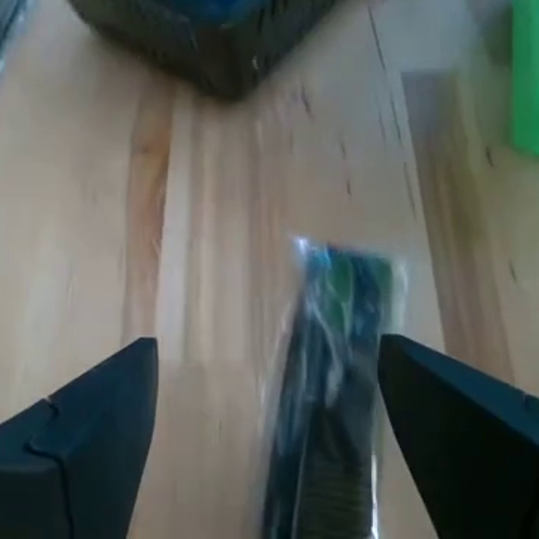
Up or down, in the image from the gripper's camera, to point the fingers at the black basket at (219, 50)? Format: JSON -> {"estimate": "up"}
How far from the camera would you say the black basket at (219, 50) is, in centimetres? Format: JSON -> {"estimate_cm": 17.3}
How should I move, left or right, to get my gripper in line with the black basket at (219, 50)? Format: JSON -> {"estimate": "left"}
